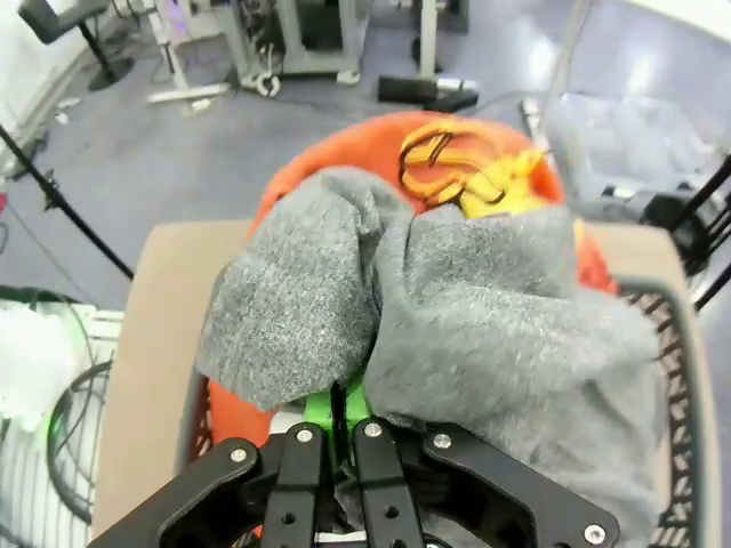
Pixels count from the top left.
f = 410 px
Operator: How distant is pixel (305, 259) from pixel (224, 204)? Use centimetres. Roughly is fine.
Robot: Roughly 155 centimeters.
Operator: Less than 23 centimeters between the lens and pixel (136, 353)? Reply YES or NO.
Robot: NO
Operator: Which of these two is further from the camera: pixel (343, 120), pixel (297, 338)?
Robot: Pixel (343, 120) is the farther one.
Operator: From where this photo was taken, how far away is pixel (649, 263)? Use centimetres. Roughly is fine.
Robot: Somewhere near 37 centimeters.
Operator: From where the camera is, is pixel (224, 204) the more distant one compared to pixel (113, 34)? Reply YES or NO.
Robot: NO
